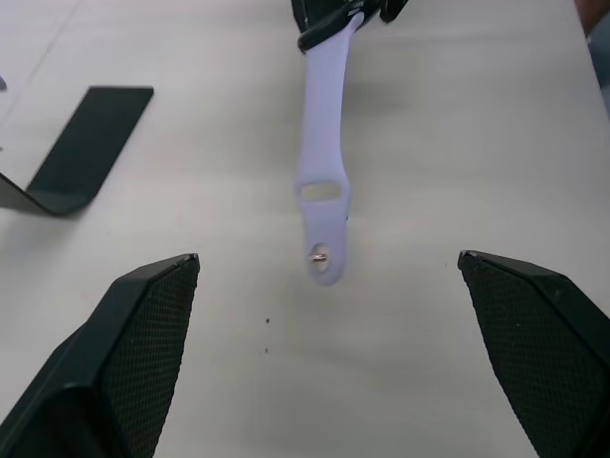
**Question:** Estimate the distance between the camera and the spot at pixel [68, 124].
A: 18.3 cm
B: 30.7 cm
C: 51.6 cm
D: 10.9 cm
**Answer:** B: 30.7 cm

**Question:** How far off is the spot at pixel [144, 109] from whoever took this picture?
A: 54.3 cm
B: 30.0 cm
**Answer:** B: 30.0 cm

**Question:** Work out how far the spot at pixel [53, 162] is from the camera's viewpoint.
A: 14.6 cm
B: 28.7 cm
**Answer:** B: 28.7 cm

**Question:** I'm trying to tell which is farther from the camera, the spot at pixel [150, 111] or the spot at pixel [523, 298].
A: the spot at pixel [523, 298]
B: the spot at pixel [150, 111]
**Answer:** B: the spot at pixel [150, 111]

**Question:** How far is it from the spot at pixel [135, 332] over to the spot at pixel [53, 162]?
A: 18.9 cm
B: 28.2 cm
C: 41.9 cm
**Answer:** B: 28.2 cm

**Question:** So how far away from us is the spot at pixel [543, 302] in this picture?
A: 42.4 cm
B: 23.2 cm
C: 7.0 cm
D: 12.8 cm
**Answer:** C: 7.0 cm

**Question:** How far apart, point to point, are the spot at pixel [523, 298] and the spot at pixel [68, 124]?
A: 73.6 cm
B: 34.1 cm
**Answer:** B: 34.1 cm

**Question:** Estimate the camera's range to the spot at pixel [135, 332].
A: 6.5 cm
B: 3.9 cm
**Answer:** A: 6.5 cm

